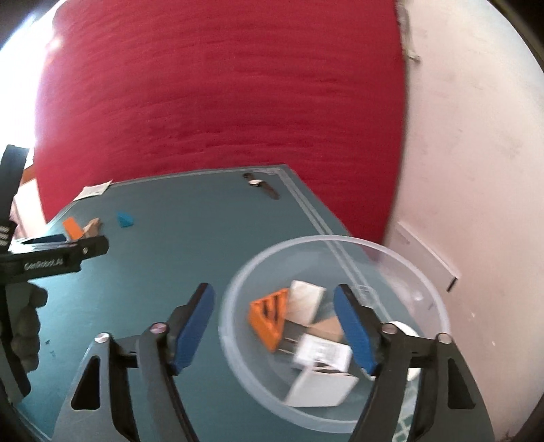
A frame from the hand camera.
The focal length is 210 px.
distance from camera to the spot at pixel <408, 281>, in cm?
Approx. 20.9 cm.
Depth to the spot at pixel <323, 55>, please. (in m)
Approx. 0.506 m.
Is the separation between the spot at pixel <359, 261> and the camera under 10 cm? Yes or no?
No.
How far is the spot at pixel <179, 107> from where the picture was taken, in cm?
Approx. 54.0 cm.
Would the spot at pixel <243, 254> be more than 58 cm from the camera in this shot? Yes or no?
No.
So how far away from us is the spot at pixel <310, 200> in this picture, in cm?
Approx. 44.3 cm.
